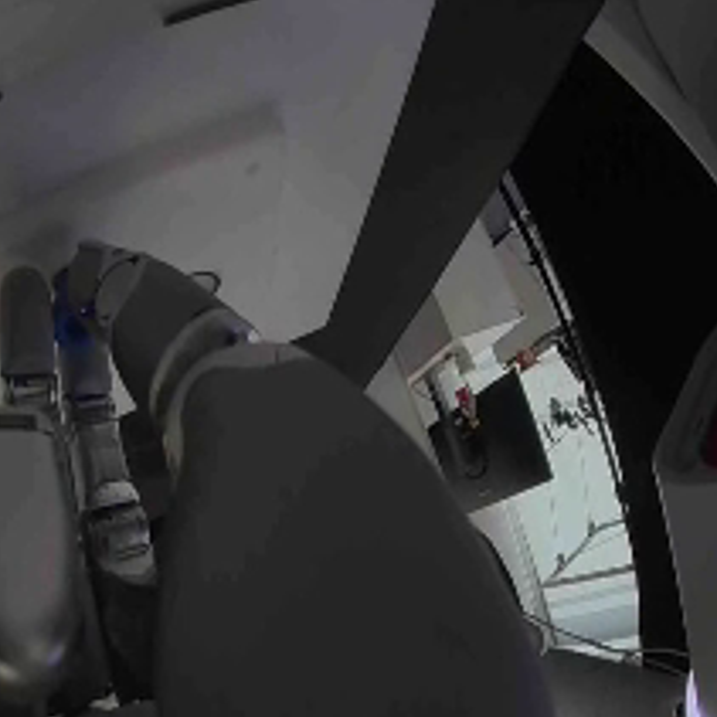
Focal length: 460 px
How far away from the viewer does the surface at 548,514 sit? about 365.0 cm
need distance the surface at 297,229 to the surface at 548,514 about 395.7 cm
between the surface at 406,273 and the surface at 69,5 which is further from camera the surface at 406,273
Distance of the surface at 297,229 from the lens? about 18.3 cm
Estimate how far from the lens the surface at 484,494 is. about 183.1 cm
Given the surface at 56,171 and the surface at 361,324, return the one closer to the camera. the surface at 56,171
